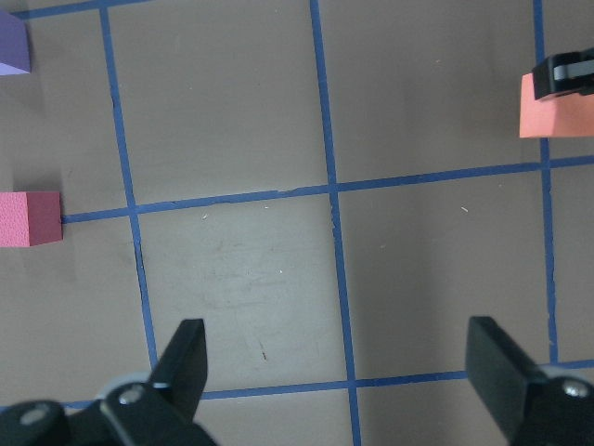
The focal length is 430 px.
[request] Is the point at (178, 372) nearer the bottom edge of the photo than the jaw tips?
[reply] yes
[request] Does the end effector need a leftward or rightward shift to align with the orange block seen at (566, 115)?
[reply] right
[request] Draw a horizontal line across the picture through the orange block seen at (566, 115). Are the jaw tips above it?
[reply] no
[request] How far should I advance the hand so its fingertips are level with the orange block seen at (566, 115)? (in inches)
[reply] 9.4 inches
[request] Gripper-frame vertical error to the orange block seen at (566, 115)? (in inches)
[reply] up 3.3 inches
